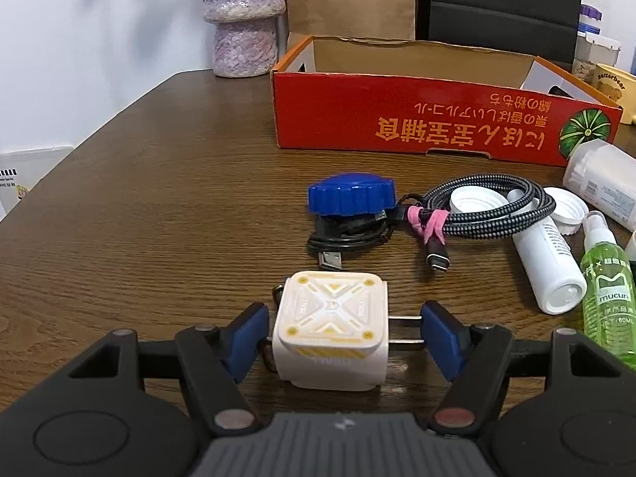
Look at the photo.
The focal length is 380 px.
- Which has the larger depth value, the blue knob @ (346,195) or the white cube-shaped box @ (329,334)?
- the blue knob
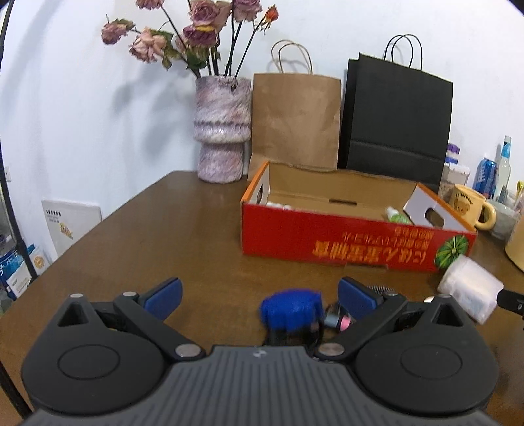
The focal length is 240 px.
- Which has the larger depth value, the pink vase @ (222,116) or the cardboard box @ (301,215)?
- the pink vase
